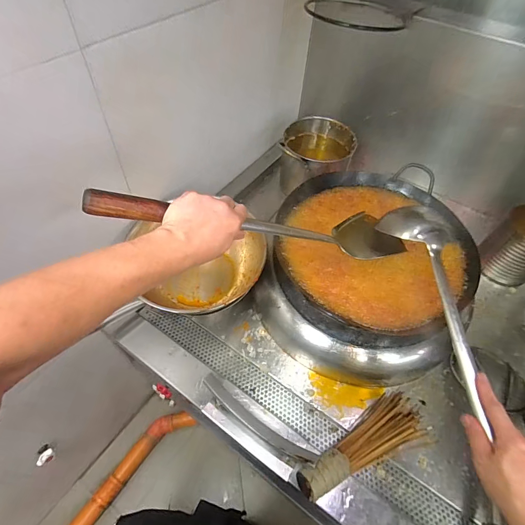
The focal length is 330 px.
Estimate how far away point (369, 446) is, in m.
0.611
